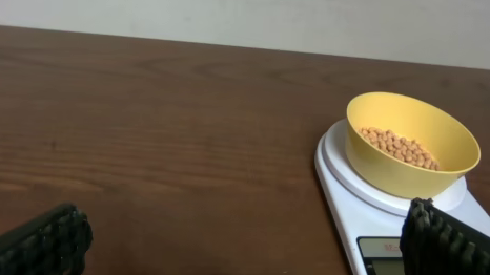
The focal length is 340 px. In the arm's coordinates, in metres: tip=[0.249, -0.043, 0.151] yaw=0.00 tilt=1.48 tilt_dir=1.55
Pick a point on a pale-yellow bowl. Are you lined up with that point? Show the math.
Pale-yellow bowl: at (385, 110)
Going straight down, the gripper lands: below the image
Gap right in the image ≈ 0.163 m
Gap up in the image ≈ 0.245 m
Image right, in the arm's axes = (cos(yaw), sin(yaw)) = (cos(0.00), sin(0.00)) = (1.000, 0.000)
Image up, in the arm's axes = (-sin(yaw), cos(yaw)) = (0.000, 1.000)
Move = gap right · image right + gap up · image up = 0.163 · (1.000, 0.000) + 0.245 · (0.000, 1.000) = (0.163, 0.245) m
Target = tip + move = (0.249, -0.043) + (0.163, 0.245) = (0.412, 0.202) m
Distance to move = √(0.163² + 0.245²) = 0.294 m
Lined up (within 0.02 m)? 0.294 ≥ 0.02, so no
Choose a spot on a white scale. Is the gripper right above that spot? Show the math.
White scale: at (368, 210)
Going straight down, the gripper lands: below the image
Gap right in the image ≈ 0.128 m
Gap up in the image ≈ 0.142 m
Image right, in the arm's axes = (cos(yaw), sin(yaw)) = (cos(0.00), sin(0.00)) = (1.000, 0.000)
Image up, in the arm's axes = (-sin(yaw), cos(yaw)) = (0.000, 1.000)
Move = gap right · image right + gap up · image up = 0.128 · (1.000, 0.000) + 0.142 · (0.000, 1.000) = (0.128, 0.142) m
Target = tip + move = (0.249, -0.043) + (0.128, 0.142) = (0.377, 0.099) m
Distance to move = √(0.128² + 0.142²) = 0.191 m
Lined up (within 0.02 m)? 0.191 ≥ 0.02, so no
